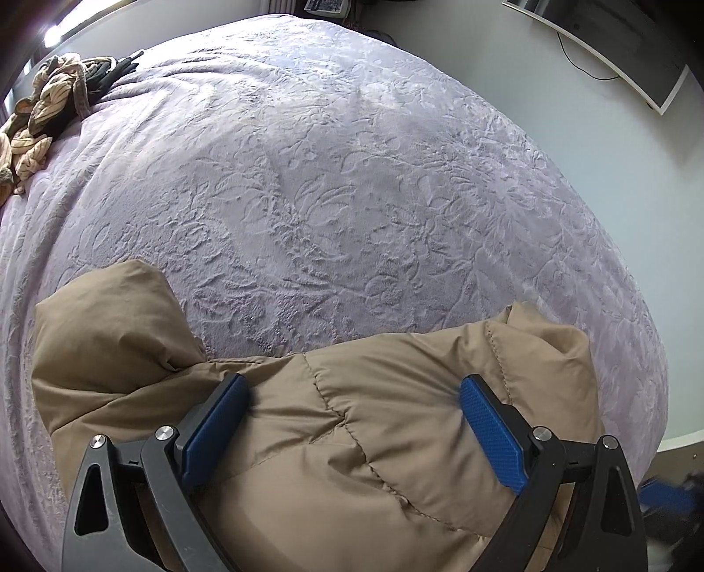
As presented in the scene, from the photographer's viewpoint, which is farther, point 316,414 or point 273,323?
point 273,323

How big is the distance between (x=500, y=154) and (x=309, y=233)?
280 millimetres

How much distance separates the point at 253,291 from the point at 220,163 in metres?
0.16

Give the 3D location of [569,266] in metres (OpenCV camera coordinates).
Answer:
(0.242, -0.038, 0.232)

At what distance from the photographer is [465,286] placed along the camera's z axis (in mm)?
213

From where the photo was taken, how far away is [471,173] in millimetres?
270

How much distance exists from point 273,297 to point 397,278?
0.09 meters

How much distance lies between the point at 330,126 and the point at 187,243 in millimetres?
210

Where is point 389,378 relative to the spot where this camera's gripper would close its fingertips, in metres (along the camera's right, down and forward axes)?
(0.018, 0.004, 0.000)

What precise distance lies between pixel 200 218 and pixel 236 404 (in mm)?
167

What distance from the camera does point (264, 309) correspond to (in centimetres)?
18.1

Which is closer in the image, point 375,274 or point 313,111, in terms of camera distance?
point 375,274

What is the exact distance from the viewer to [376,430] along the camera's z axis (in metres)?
0.11

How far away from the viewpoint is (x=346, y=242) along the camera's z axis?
0.21 metres

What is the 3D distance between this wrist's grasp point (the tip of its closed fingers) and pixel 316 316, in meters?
0.06

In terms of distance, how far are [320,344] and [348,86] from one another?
1.296ft

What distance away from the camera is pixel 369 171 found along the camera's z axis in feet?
0.82

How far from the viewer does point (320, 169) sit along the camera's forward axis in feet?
0.79

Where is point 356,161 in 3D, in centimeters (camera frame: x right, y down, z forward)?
(0.3, -14.1, 25.3)

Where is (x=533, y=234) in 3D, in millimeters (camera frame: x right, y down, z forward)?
(197, -72, 244)

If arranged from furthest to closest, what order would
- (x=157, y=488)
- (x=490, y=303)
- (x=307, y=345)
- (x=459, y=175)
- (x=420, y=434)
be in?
(x=459, y=175) → (x=490, y=303) → (x=307, y=345) → (x=420, y=434) → (x=157, y=488)

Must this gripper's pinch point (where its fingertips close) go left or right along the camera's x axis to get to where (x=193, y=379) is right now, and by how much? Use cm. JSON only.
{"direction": "left", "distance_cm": 8.4}

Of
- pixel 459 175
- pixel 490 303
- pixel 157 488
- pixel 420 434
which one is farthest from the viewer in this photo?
pixel 459 175

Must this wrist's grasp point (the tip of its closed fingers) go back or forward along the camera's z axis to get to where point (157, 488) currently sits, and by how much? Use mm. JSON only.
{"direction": "back", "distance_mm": 87}

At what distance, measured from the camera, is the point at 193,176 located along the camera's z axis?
21.9 cm

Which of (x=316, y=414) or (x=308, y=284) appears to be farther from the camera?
(x=308, y=284)

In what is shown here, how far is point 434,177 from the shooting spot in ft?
0.85
